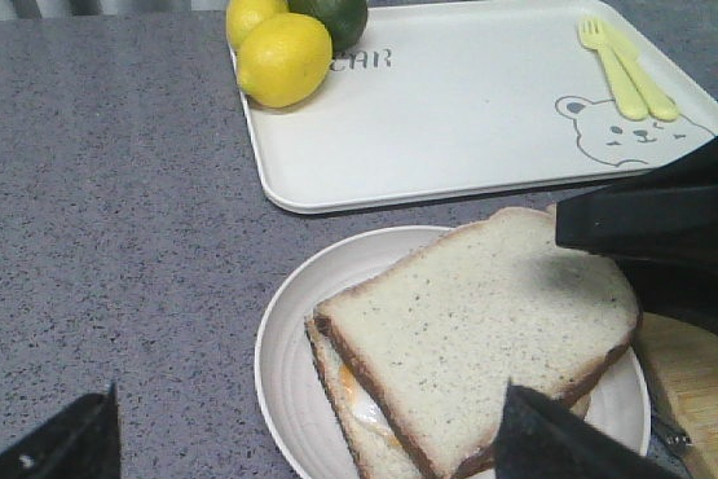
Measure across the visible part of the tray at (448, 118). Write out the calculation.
Actual size: about 37.3 cm
Edges: (247, 122), (683, 71)
Size in the image = sqrt((683 - 247)^2 + (122 - 71)^2) = 439 px
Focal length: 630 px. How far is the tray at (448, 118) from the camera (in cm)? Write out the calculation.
Distance from the camera = focal length * actual size / size in the image = 630 * 37.3 / 439 = 53.5 cm
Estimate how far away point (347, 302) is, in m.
0.328
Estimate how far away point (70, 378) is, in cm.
34.5
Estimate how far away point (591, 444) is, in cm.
8.5
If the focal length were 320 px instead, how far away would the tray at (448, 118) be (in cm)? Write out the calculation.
Distance from the camera = focal length * actual size / size in the image = 320 * 37.3 / 439 = 27.2 cm
